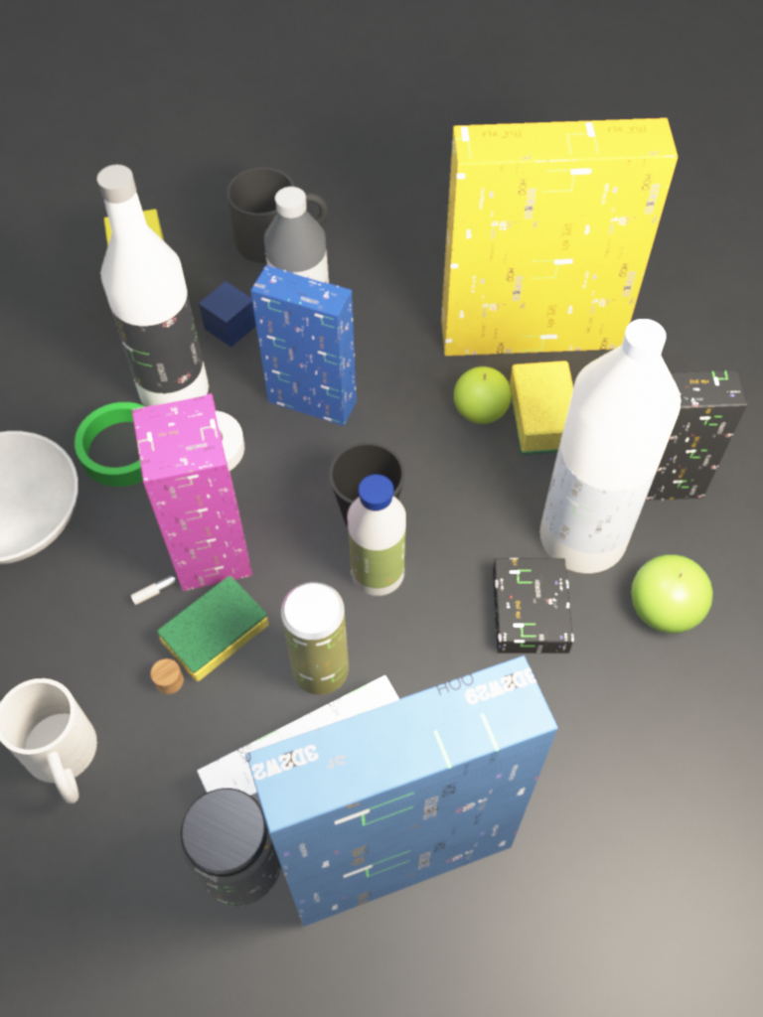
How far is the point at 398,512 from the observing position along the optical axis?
973 mm

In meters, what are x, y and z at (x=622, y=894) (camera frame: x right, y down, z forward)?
(0.204, 0.328, 0.918)

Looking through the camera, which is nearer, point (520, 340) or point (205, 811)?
point (205, 811)

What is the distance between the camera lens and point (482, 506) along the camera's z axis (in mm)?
1118

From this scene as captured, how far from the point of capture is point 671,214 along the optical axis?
4.378ft

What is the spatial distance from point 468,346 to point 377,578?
0.32 meters

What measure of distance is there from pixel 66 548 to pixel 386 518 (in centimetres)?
35.2

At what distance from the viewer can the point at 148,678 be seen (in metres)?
1.02

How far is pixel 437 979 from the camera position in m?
0.88

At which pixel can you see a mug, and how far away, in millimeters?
(259, 199), 1307 millimeters

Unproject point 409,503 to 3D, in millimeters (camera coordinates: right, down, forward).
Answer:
(29, -6, 1121)

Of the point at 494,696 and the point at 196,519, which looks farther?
the point at 196,519

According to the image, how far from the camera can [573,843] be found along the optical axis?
3.085ft

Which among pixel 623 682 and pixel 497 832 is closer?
pixel 497 832

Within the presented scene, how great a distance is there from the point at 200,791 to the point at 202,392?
1.433 ft

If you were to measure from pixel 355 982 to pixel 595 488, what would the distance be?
0.46 meters

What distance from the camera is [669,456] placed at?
41.33 inches

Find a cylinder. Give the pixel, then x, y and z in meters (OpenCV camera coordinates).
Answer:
[167,676], at (-0.198, 0.156, 1.000)

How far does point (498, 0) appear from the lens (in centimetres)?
155.8
